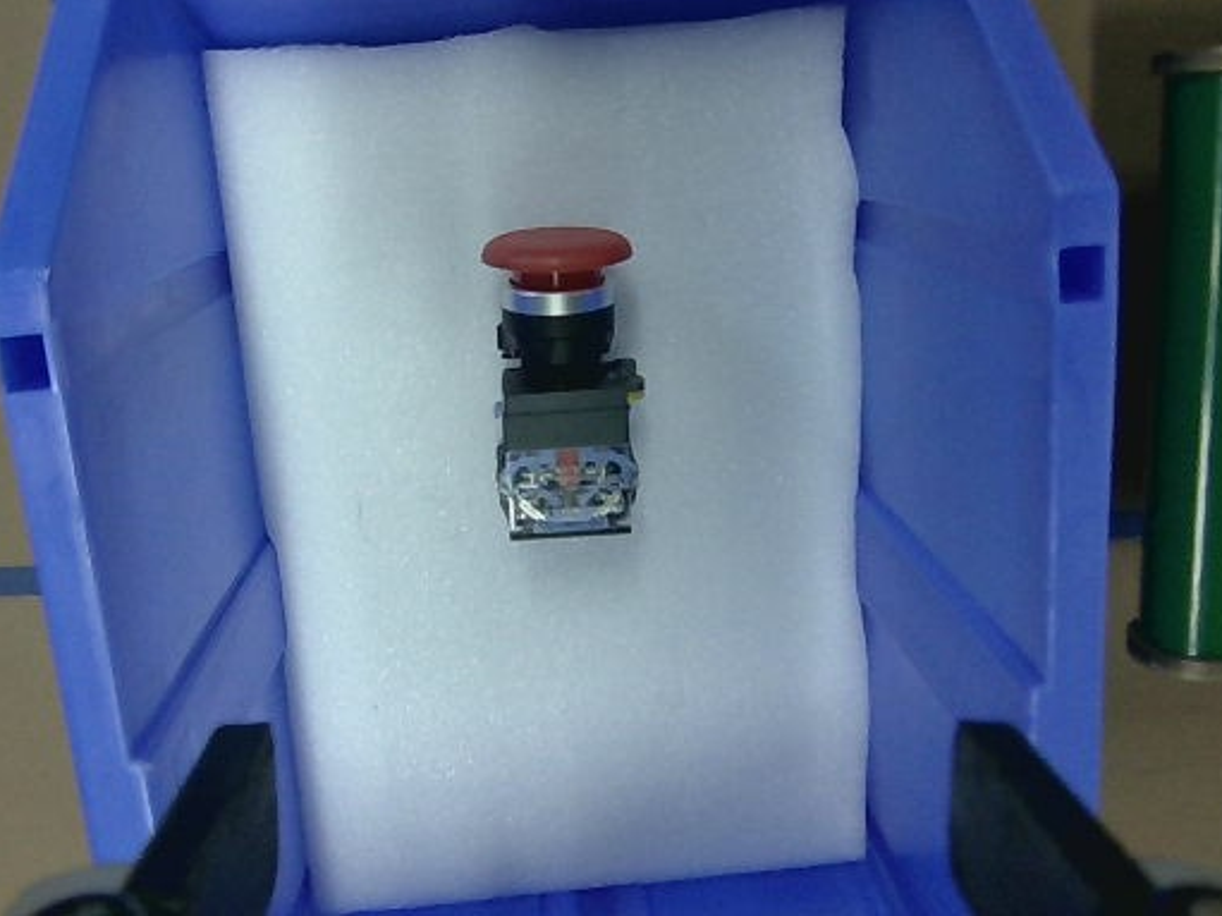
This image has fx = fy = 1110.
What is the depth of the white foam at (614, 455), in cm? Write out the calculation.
Physical size: about 17.0 cm
Edges: (263, 483), (857, 436)
Size in the image = sqrt((857 - 263)^2 + (483 - 436)^2) = 596 px
Depth = focal length * physical size / size in the image = 1110 * 17.0 / 596 = 31.7 cm
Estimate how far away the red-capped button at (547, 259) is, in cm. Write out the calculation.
Physical size: about 3.6 cm
Edges: (481, 259), (625, 259)
Size in the image = 625 - 481 = 144 px
Depth = focal length * physical size / size in the image = 1110 * 3.6 / 144 = 27.8 cm
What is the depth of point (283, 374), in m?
0.309
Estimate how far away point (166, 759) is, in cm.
23.0
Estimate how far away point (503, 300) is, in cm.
28.5
